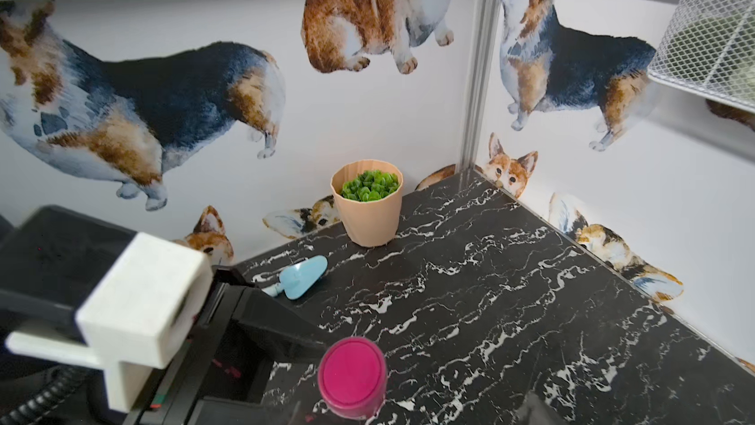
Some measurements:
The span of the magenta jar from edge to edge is 1.3 in.
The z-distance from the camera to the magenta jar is 5.9 in.
